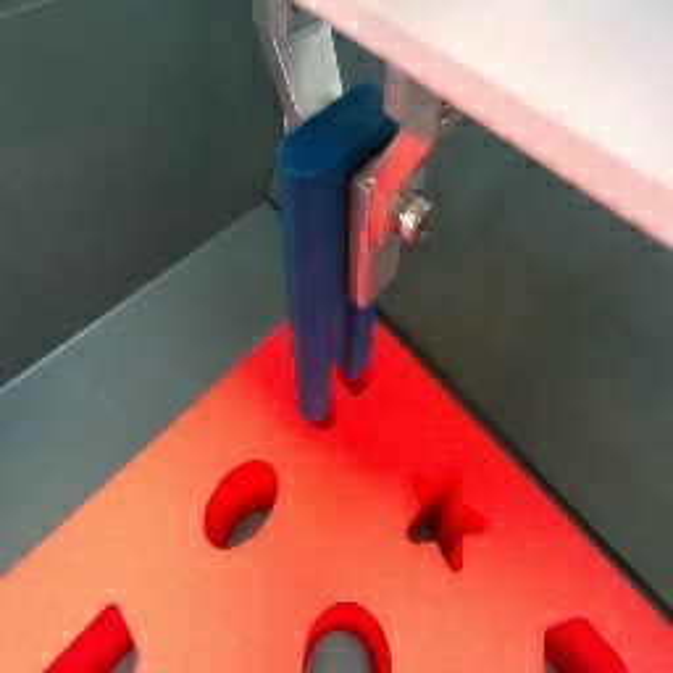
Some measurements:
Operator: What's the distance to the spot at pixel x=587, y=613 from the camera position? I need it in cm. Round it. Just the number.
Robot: 17
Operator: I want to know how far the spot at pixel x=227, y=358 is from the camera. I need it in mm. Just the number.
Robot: 286
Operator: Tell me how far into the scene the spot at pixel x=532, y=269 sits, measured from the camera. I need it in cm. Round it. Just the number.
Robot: 25
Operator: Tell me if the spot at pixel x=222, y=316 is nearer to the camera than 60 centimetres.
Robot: yes
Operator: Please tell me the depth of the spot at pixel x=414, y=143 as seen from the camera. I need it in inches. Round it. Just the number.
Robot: 4
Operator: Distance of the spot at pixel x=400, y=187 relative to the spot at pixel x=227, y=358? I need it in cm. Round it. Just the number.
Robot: 20
